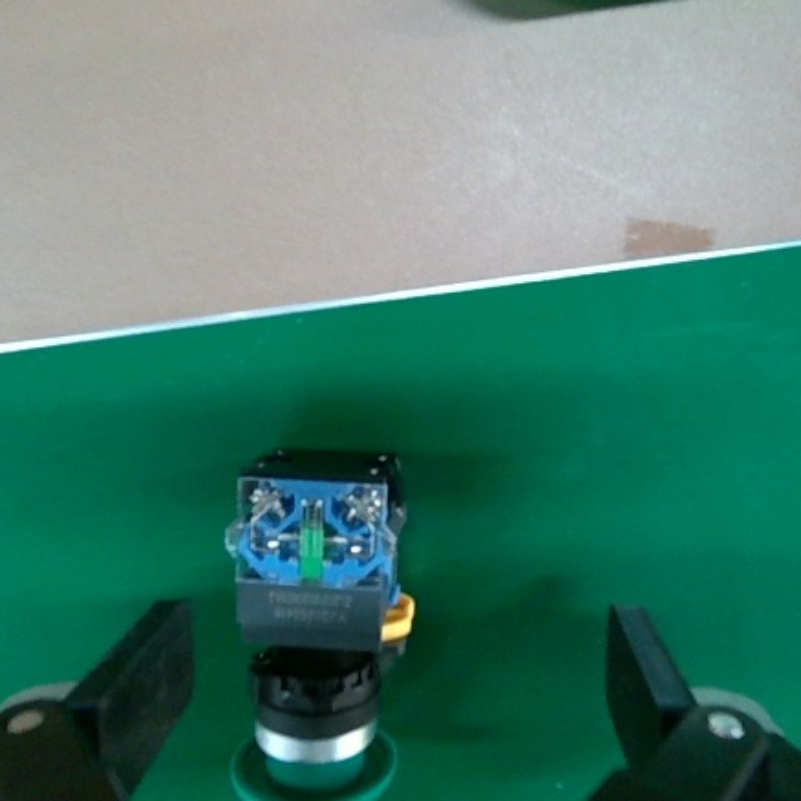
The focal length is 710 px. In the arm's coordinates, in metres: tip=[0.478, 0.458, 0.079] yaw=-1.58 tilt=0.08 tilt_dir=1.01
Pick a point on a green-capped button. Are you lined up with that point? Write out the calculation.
Green-capped button: pixel (311, 564)
Spot straight below the gripper: (409, 611)
Error right in the picture ≈ -0.019 m
Error up in the picture ≈ 0.018 m
Picture right, in the arm's axes = (cos(yaw), sin(yaw)) = (cos(-1.58), sin(-1.58)) = (-0.009, -1.000)
Picture up, in the arm's axes = (-sin(yaw), cos(yaw)) = (1.000, -0.009)
Move = error right × picture right + error up × picture up = -0.019 × (-0.009, -1.000) + 0.018 × (1.000, -0.009) = (0.018, 0.019) m
New position = tip + move = (0.478, 0.458) + (0.018, 0.019) = (0.496, 0.477) m
Distance to move = √(0.018² + 0.019²) = 0.026 m
Lined up (within 0.02 m)? 0.026 ≥ 0.02, so no
